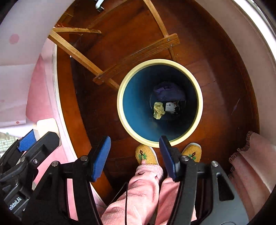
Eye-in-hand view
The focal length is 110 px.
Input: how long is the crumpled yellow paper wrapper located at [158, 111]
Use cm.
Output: 8 centimeters.
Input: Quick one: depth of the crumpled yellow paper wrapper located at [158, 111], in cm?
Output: 49 centimeters.
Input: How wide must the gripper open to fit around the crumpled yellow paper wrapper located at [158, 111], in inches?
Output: 2 inches.
